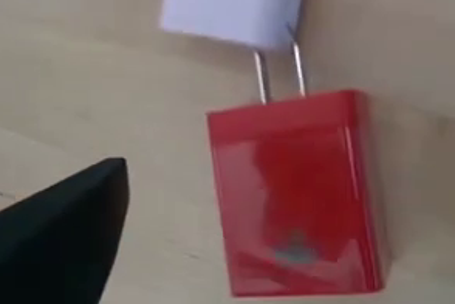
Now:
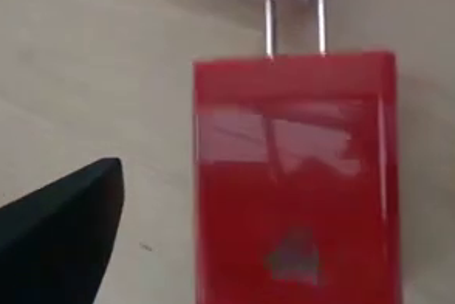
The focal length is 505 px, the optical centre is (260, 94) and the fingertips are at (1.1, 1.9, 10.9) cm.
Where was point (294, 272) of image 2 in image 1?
[299, 262]
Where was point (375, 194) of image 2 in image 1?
[352, 199]
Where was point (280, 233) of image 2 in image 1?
[285, 234]
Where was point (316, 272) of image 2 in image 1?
[315, 260]
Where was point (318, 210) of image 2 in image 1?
[306, 216]
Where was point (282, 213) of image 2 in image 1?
[281, 221]
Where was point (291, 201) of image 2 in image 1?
[291, 209]
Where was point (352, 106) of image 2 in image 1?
[328, 134]
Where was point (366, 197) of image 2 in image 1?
[345, 201]
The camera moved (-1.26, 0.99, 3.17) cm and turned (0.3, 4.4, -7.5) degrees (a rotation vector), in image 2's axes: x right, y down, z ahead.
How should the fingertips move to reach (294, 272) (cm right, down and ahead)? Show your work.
Match in image 1: (299, 262)
Lens distortion: small
With the camera's turn undone = (299, 262) rotated by (-0.3, -4.4, 7.5) degrees = (238, 266)
Disparity in x = 238 − 294 = -56 px
Pixels from centre = 238 − 260 = -22 px
Depth = (focal length × move right − pixels from centre × move ahead) / disparity = (505 × (-1.26) − (-22) × 3.17) / (-56) = (-636.3 − (-69.74)) / (-56) = -566.56 / (-56) = 10.1 cm
Right of the camera = (x − centre x) × depth / focal length = (294 − 260) × 10.1 / 505 = 0.7 cm
Down from the camera = (y − centre y) × depth / focal length = (272 − 94) × 10.1 / 505 = 3.6 cm
From the fingertips = (right, down, depth) − fingertips = (0.7, 3.6, 10.1) − (1.1, 1.9, 10.9) = (-0.4, 1.7, -0.8) cm
Is that point where the fingertips would close? maybe
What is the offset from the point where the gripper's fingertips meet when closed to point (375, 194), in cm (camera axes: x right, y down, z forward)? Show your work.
Match in image 1: (352, 199)
Lens distortion: small
With the camera's turn undone = (352, 199) rotated by (-0.3, -4.4, 7.5) degrees = (298, 209)
Disparity in x = 298 − 375 = -77 px
Pixels from centre = 298 − 260 = 38 px
Depth = (focal length × move right − pixels from centre × move ahead) / disparity = (505 × (-1.26) − 38 × 3.17) / (-77) = (-636.3 − 120.46) / (-77) = -756.76 / (-77) = 9.8 cm
Right of the camera = (x − centre x) × depth / focal length = (375 − 260) × 9.8 / 505 = 2.2 cm
Down from the camera = (y − centre y) × depth / focal length = (194 − 94) × 9.8 / 505 = 1.9 cm
From the fingertips = (right, down, depth) − fingertips = (2.2, 1.9, 9.8) − (1.1, 1.9, 10.9) = (1.1, 0.0, -1.1) cm
Is that point where the fingertips would close? yes
